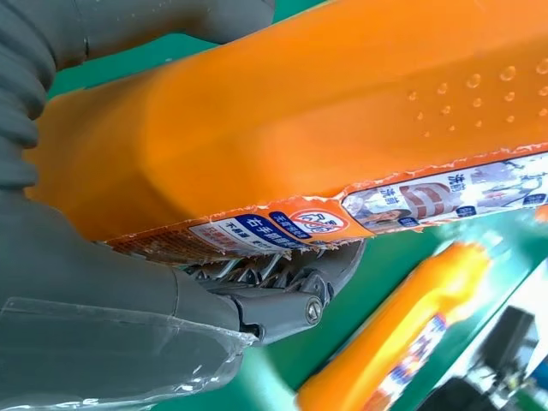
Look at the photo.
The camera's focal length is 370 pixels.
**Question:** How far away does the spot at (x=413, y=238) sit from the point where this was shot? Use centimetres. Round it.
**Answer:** approx. 41 centimetres

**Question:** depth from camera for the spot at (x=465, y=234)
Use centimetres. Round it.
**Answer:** approx. 43 centimetres

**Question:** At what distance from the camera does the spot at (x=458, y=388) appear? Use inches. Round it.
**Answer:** approx. 25 inches

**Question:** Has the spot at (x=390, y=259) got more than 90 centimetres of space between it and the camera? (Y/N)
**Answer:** N

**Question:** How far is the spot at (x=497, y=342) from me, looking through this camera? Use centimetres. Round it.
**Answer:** approx. 65 centimetres

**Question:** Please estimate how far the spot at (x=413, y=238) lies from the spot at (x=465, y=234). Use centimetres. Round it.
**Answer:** approx. 7 centimetres

